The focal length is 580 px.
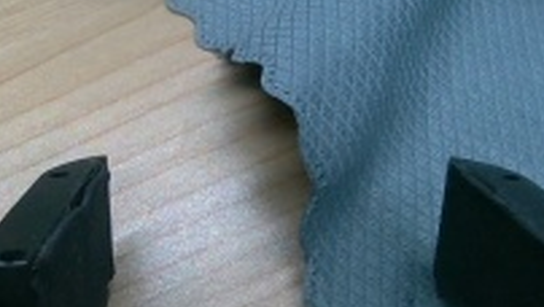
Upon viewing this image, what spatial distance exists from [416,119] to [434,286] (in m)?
0.031

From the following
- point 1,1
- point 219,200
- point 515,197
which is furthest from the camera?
point 1,1

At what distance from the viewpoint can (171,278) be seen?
104 millimetres

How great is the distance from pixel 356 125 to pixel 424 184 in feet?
0.049

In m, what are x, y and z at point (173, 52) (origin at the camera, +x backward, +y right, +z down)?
(-0.132, -0.023, -0.023)

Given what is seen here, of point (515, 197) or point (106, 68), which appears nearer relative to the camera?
point (515, 197)

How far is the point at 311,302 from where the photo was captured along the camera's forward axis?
0.095 m

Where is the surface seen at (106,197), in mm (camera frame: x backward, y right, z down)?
(-89, -26, 7)

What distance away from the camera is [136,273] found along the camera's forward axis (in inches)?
4.08

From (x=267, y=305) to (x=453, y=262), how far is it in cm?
3.3

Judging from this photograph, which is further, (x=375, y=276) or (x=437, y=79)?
(x=437, y=79)

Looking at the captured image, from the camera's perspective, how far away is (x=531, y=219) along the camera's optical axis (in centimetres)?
7.5

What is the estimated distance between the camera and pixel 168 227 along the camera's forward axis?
0.359 ft

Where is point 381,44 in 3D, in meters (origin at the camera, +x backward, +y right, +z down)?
(-0.112, 0.020, -0.020)

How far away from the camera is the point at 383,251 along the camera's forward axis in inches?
3.72

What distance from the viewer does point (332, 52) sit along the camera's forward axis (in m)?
0.110

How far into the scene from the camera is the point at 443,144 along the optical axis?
0.345 feet

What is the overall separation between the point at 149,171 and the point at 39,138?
0.025 m

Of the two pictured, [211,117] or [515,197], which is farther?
[211,117]

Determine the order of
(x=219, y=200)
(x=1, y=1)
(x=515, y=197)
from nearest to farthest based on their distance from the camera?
(x=515, y=197), (x=219, y=200), (x=1, y=1)

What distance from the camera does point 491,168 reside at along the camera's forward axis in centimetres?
8.8
